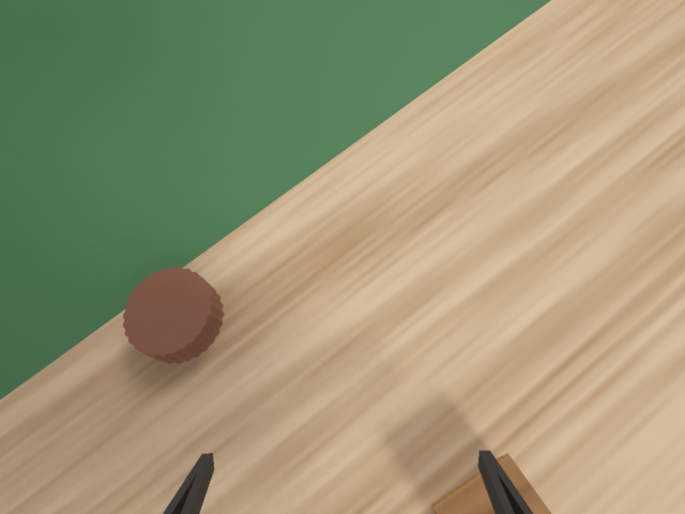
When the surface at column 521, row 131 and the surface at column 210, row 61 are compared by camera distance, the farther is the surface at column 210, row 61.
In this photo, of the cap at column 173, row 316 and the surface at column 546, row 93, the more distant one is the surface at column 546, row 93.
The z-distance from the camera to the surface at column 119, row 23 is thirty centimetres.
